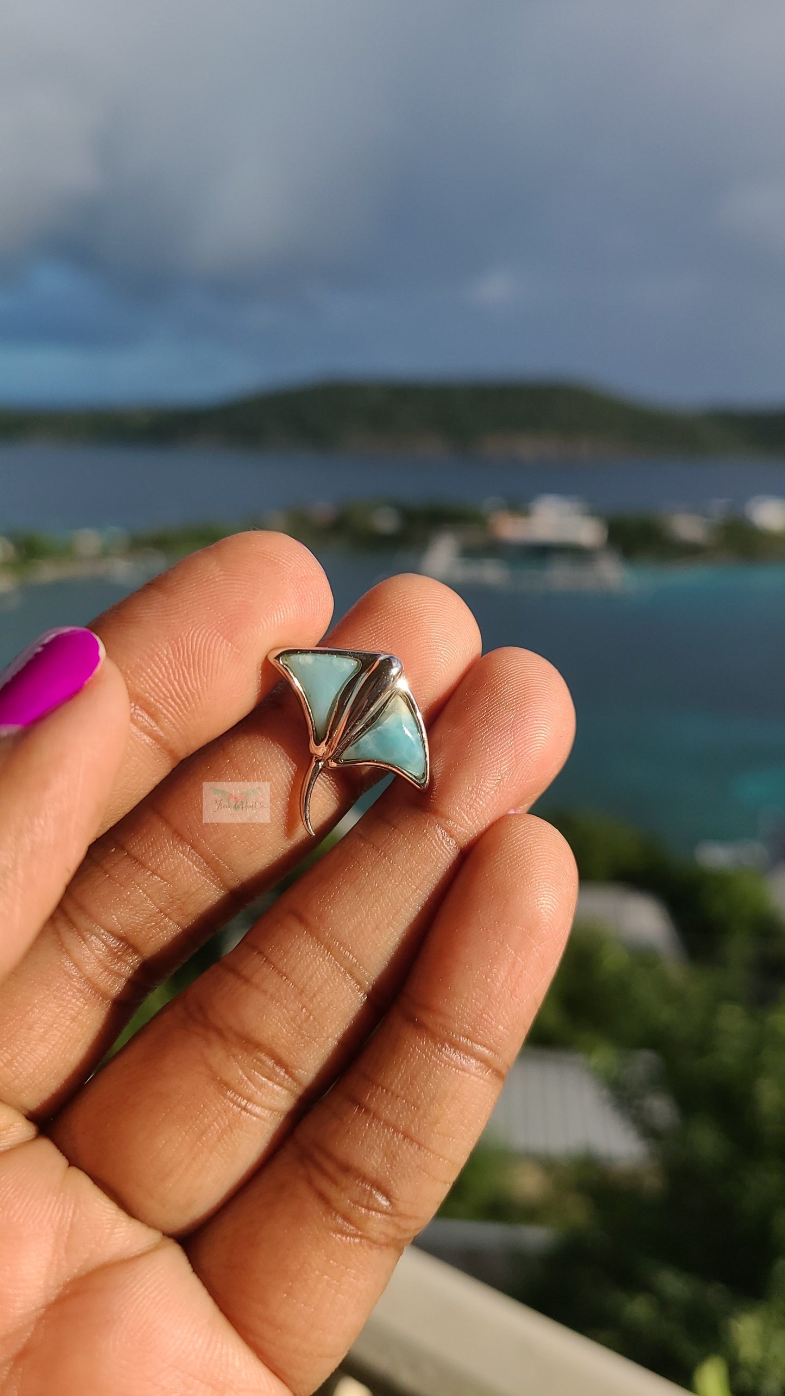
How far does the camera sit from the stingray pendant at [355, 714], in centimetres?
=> 11.8 centimeters, roughly.
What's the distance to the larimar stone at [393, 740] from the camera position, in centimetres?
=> Approximately 11.9 centimeters.
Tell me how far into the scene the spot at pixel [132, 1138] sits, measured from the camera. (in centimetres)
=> The depth is 11.5 centimeters.
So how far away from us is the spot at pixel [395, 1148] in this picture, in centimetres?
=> It's 11.1 centimeters away.
